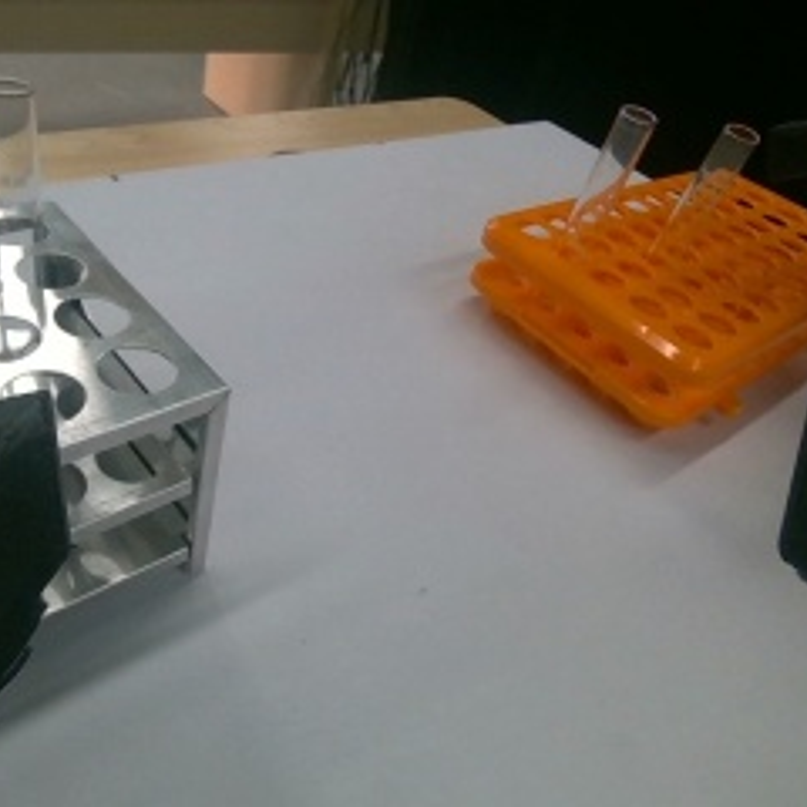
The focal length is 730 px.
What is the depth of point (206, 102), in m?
2.215
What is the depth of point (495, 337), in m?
0.359
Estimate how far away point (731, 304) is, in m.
0.333
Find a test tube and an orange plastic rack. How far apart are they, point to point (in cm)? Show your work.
Test tube: at (8, 122), depth ~ 19.3 cm
Orange plastic rack: at (670, 300), depth ~ 33.2 cm
Gap across the image ~ 23.9 cm
Depth gap = 33.2 - 19.3 = 13.9 cm
Straight-line distance = sqrt(gap across the image**2 + depth gap**2) = sqrt(23.9**2 + 13.9**2) = 27.6 cm
